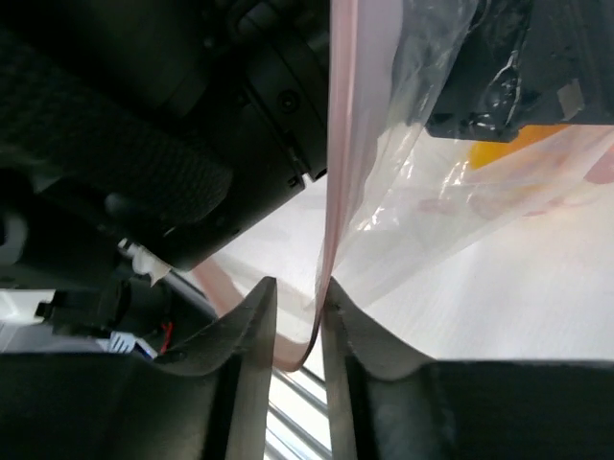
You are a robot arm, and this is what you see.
I'm checking: the spot at pixel 174,178 further than 20 centimeters from the camera? -> No.
I'm checking: the spot at pixel 384,43 further than 20 centimeters from the camera? -> No.
I'm checking: the spot at pixel 207,177 further than 7 centimeters from the camera? -> Yes.
